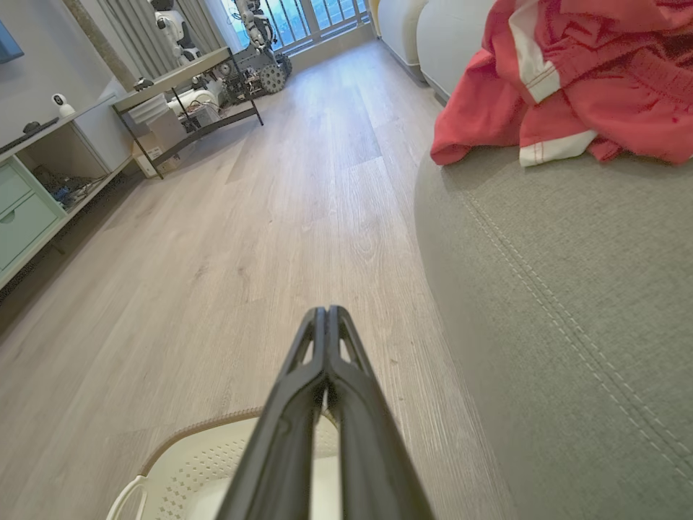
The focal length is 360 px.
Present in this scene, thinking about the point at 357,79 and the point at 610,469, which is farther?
the point at 357,79

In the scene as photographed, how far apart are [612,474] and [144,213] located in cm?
203.4

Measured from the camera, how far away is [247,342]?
81.6 centimetres

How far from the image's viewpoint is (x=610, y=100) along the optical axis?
267 mm

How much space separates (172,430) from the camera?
0.697m

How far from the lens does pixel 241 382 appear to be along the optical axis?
0.732 m

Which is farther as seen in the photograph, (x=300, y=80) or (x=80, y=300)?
(x=300, y=80)

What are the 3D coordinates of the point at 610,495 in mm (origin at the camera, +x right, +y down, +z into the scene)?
(135, 120, 188)

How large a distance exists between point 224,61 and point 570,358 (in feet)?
7.574

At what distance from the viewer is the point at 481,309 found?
0.291m

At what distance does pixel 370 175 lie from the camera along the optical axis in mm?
1240

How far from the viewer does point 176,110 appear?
238.2 centimetres

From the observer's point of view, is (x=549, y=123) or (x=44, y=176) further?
(x=44, y=176)

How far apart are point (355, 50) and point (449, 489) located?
11.185 ft

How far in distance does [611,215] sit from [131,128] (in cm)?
240.0

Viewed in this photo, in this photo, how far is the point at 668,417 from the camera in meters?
0.175

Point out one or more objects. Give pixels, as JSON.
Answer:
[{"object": "metal rack", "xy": [202, 129]}]

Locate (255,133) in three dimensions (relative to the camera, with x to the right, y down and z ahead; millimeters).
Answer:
(-565, -787, 2210)
